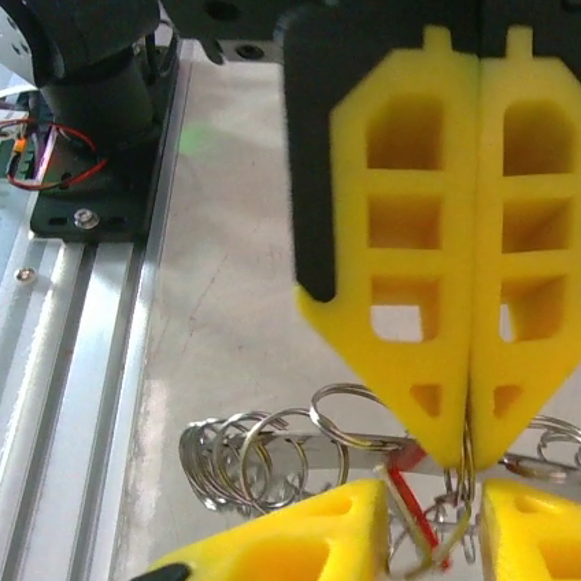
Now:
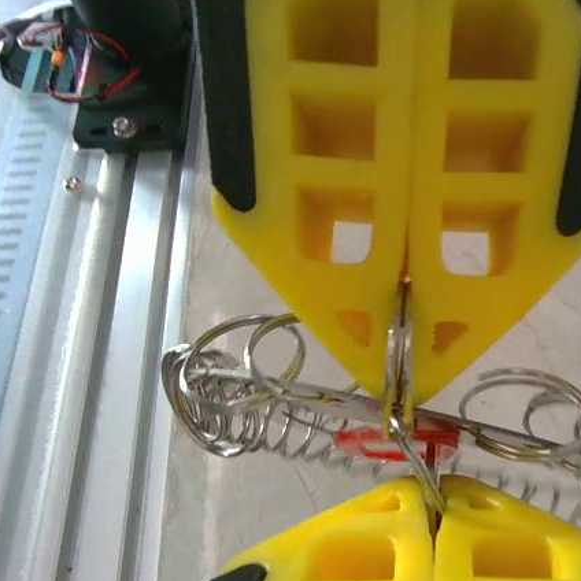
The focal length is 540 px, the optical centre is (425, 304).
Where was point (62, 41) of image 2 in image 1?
[26, 128]
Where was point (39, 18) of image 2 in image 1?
[2, 102]
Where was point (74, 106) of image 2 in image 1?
[33, 194]
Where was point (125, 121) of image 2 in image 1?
[87, 212]
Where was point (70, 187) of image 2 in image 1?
[22, 277]
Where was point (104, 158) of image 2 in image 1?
[61, 248]
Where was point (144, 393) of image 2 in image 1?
[87, 503]
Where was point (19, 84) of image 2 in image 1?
out of view
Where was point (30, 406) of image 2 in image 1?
out of view
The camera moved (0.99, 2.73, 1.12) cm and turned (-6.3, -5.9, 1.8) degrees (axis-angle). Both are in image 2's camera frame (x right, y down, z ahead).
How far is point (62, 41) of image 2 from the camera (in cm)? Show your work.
Match in image 1: (26, 128)
Lens distortion: small
Without the rotation = (26, 128) rotated by (6.3, 5.9, -1.8) degrees = (87, 86)
Shift in y = 86 - 41 = 45 px
Pixels from centre = 86 - 304 = -218 px
Depth = (focal length * move down - pixels from centre * move ahead) / shift = (540 * 2.73 - (-218) * 1.12) / 45 = (1474.2 - (-244.16)) / 45 = 1718.36 / 45 = 38.2 cm
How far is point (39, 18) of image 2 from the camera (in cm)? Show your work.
Match in image 1: (2, 102)
Lens distortion: small
Without the rotation = (2, 102) rotated by (6.3, 5.9, -1.8) degrees = (62, 61)
Shift in y = 61 - 18 = 43 px
Pixels from centre = 61 - 304 = -243 px
Depth = (focal length * move down - pixels from centre * move ahead) / shift = (540 * 2.73 - (-243) * 1.12) / 43 = (1474.2 - (-272.16)) / 43 = 1746.36 / 43 = 40.6 cm
